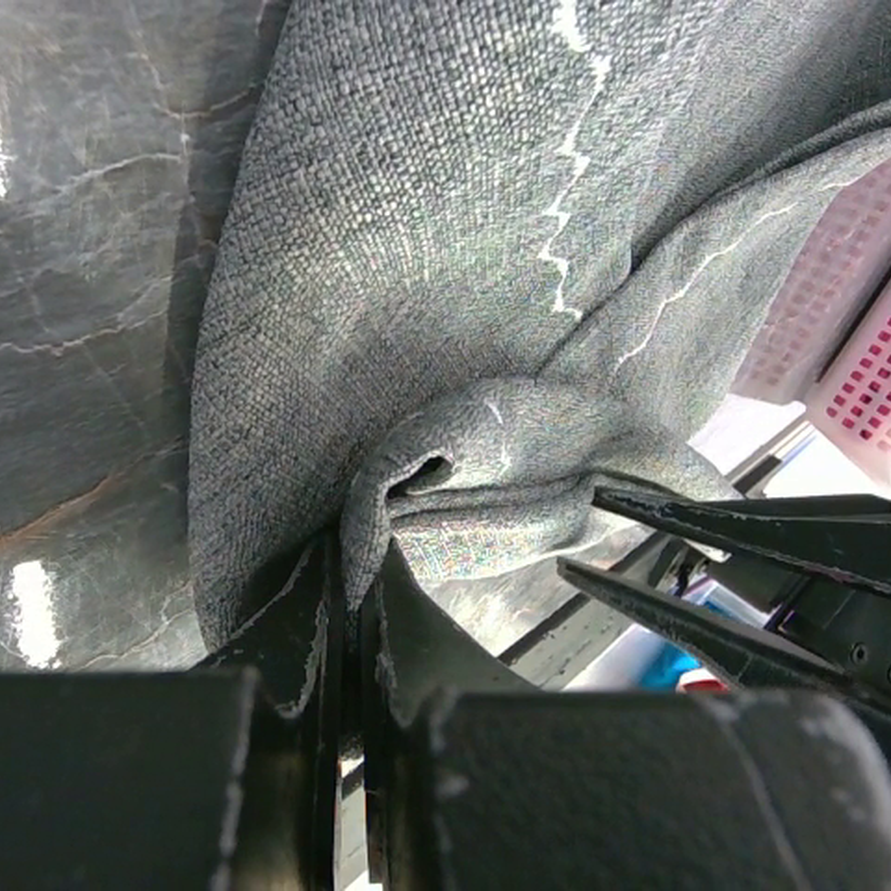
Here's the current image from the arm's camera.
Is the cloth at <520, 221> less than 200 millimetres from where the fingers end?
Yes.
